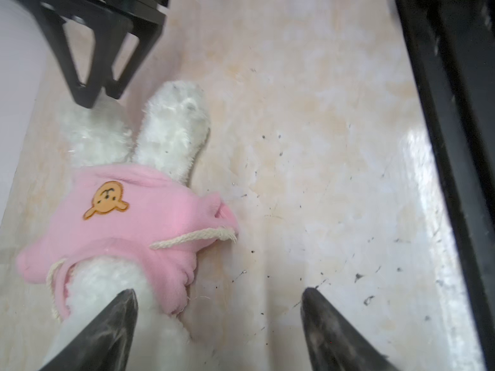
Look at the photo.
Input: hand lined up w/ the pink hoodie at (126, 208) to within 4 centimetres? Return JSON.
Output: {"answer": false}
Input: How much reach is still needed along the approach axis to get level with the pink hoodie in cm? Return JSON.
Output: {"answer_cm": 8.6}
